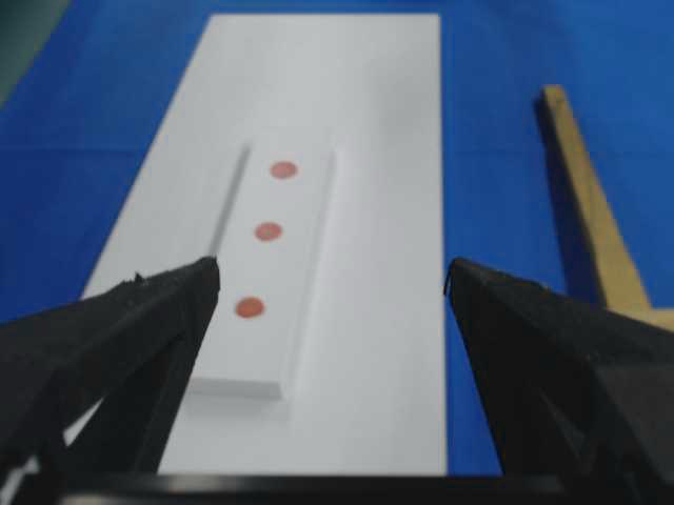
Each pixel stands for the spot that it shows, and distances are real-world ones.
The estimated distance from the point at (462, 31) to the point at (260, 298) is 0.39 metres.
The point at (667, 161) has a depth from the camera of 0.49 metres.
In camera coordinates, the point at (260, 298) has a depth of 0.39 metres.
In the comparison between the point at (454, 455) and the point at (341, 49), the closer to the camera is the point at (454, 455).
From where the picture was taken, the point at (68, 330) is about 0.11 metres away.
From where the picture was taken, the point at (625, 241) is about 0.44 metres away.
The image puts the point at (462, 31) at a depth of 0.64 metres.
